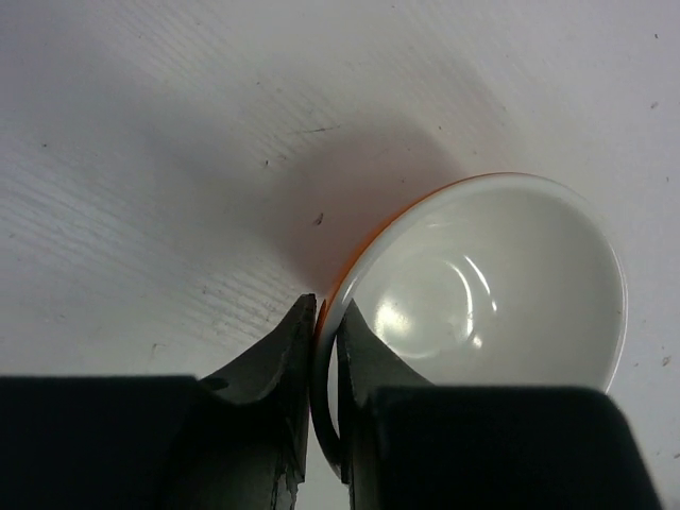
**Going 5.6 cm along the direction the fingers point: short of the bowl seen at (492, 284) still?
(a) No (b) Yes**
a

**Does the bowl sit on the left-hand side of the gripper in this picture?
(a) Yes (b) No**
b

